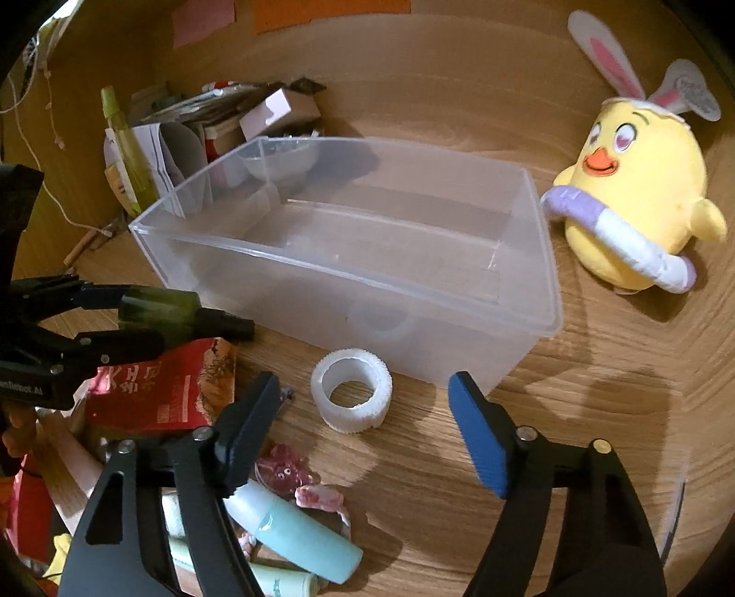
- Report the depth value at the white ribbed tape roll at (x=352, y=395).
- The estimated depth of the white ribbed tape roll at (x=352, y=395) from the camera is 0.149 meters.
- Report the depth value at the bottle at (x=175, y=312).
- The estimated depth of the bottle at (x=175, y=312) from the camera is 0.146 meters.
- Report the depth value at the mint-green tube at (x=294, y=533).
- The estimated depth of the mint-green tube at (x=294, y=533) from the camera is 0.087 meters.
